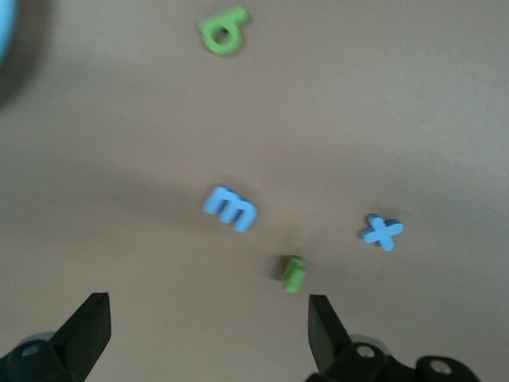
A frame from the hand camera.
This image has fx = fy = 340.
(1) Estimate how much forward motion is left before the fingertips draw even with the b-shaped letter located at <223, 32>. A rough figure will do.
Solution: 3 in.
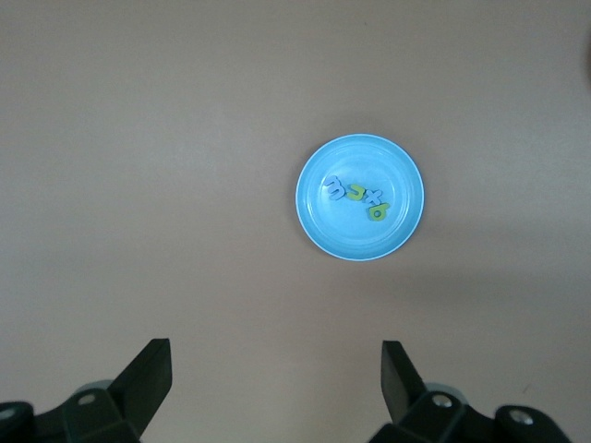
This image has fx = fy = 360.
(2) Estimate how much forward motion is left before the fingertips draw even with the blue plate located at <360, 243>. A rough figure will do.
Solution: 17 in.
